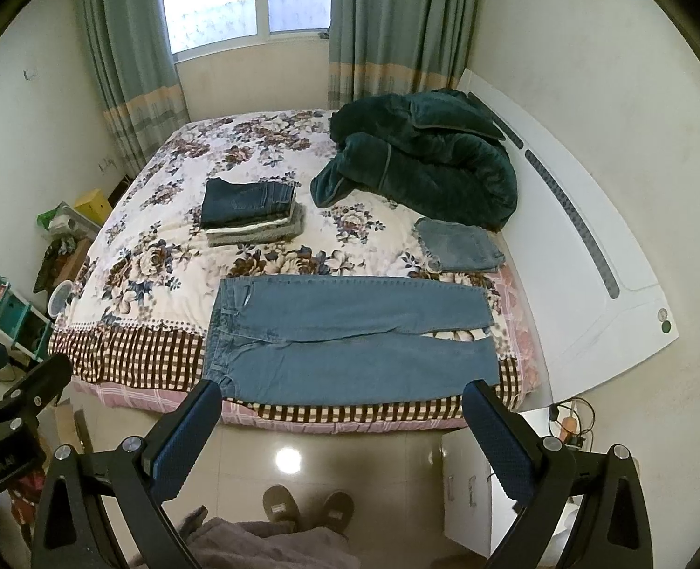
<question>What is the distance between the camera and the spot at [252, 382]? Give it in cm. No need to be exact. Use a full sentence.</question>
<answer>The range from the camera to the spot at [252, 382] is 69 centimetres.</answer>
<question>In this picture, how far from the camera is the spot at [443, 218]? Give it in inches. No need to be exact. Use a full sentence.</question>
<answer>The depth of the spot at [443, 218] is 41 inches.</answer>
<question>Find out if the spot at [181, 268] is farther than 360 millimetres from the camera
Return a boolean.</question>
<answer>true</answer>
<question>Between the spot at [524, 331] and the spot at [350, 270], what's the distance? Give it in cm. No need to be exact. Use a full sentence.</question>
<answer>The spot at [350, 270] lies at a distance from the spot at [524, 331] of about 63 centimetres.</answer>
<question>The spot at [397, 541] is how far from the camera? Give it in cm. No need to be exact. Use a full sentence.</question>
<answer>The spot at [397, 541] is at a depth of 79 centimetres.</answer>
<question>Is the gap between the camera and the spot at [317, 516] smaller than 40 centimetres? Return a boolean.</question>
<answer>false</answer>
